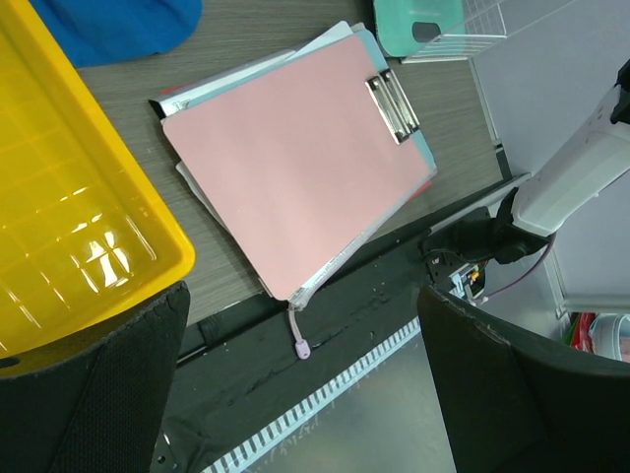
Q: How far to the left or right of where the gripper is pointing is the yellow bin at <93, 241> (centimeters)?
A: 19.2cm to the left
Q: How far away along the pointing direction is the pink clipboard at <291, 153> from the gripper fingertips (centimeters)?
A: around 28.0cm
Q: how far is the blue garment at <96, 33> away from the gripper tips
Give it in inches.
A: around 13.0in
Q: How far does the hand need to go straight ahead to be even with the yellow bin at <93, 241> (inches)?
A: around 5.3in
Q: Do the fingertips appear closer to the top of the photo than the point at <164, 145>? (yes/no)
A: no
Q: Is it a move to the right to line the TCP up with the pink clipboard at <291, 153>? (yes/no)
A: no
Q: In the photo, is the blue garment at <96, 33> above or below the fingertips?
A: above
